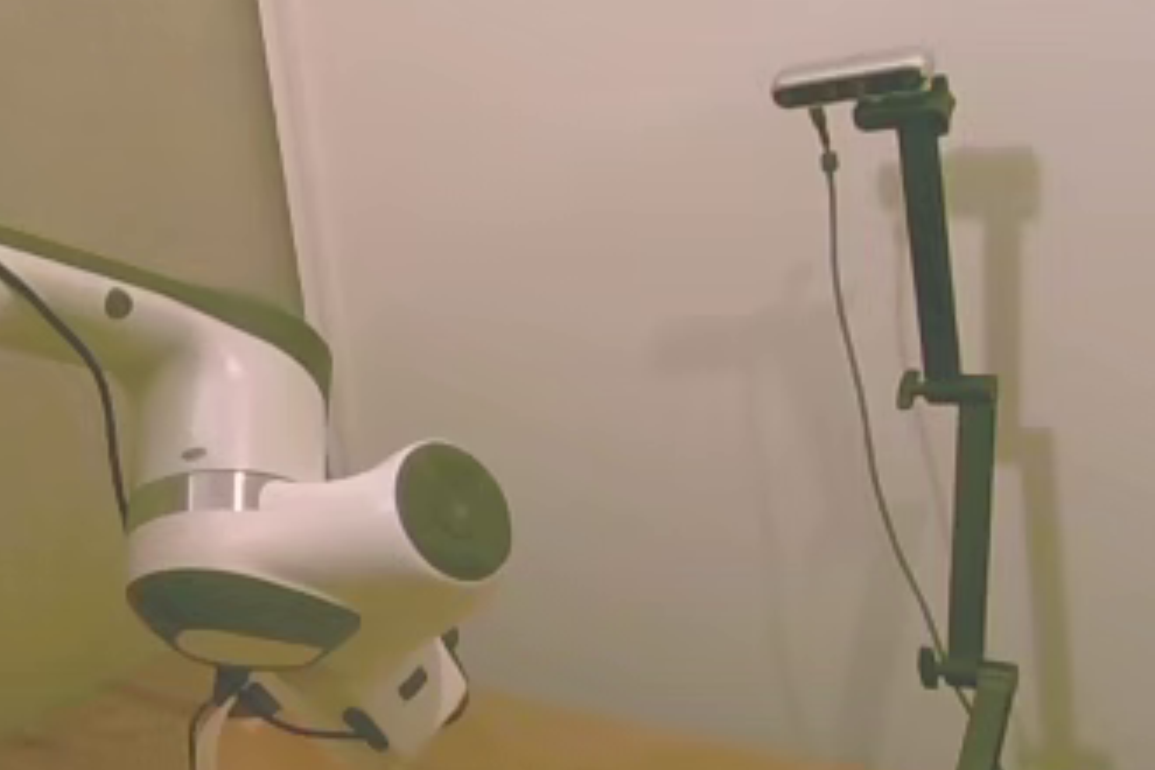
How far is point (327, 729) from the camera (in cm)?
80.8
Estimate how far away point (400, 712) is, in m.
0.747
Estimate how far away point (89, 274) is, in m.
0.604
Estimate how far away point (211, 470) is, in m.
0.627
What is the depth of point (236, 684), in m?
0.868
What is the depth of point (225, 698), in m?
0.889
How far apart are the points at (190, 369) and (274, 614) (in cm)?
12.4
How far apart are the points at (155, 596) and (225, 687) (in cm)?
27.4
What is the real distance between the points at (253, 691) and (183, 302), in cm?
30.3
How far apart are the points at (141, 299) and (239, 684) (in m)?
0.320
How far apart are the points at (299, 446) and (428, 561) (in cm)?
8.8
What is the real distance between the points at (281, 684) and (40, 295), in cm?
31.4
